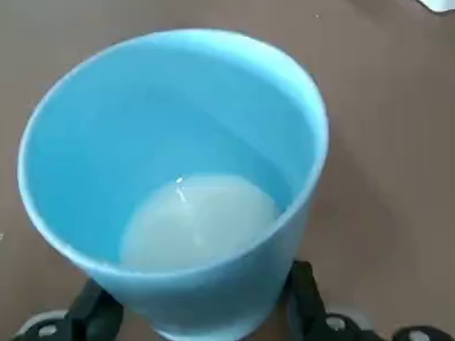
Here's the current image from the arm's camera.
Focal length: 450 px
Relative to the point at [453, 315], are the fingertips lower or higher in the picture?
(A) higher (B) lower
(A) higher
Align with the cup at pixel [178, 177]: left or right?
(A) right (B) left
(B) left
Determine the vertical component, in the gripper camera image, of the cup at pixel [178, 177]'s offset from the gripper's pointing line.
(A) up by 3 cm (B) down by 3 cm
(A) up by 3 cm
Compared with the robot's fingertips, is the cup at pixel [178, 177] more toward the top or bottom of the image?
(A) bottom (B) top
(B) top
